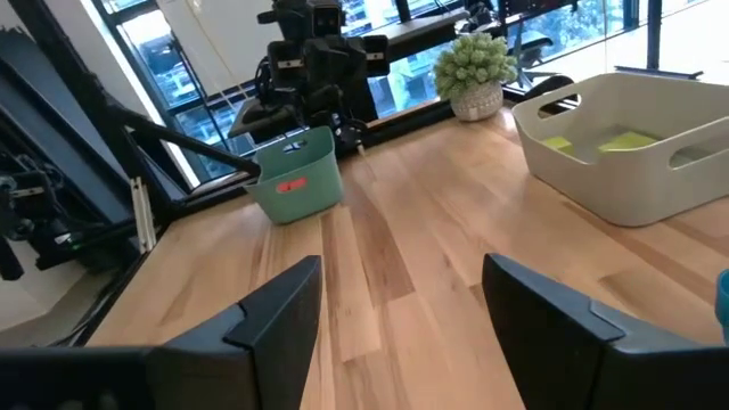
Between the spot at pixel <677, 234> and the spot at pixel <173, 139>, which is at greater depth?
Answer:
the spot at pixel <173, 139>
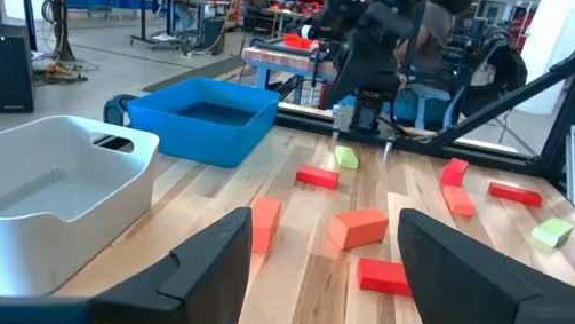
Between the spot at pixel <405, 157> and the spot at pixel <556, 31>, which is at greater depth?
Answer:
the spot at pixel <556, 31>
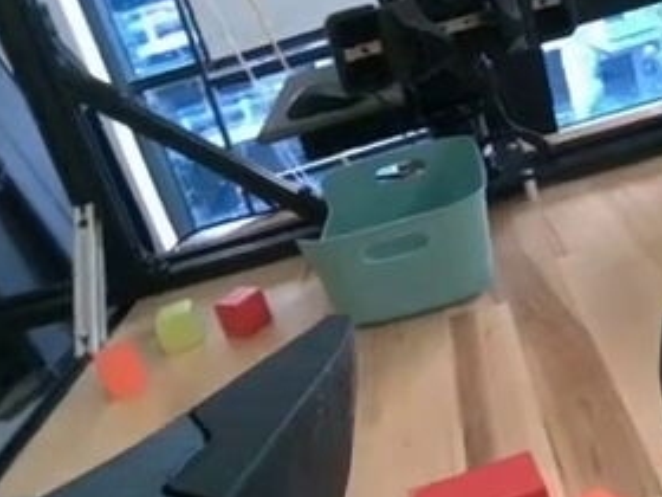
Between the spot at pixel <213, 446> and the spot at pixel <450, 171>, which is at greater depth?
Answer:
the spot at pixel <450, 171>
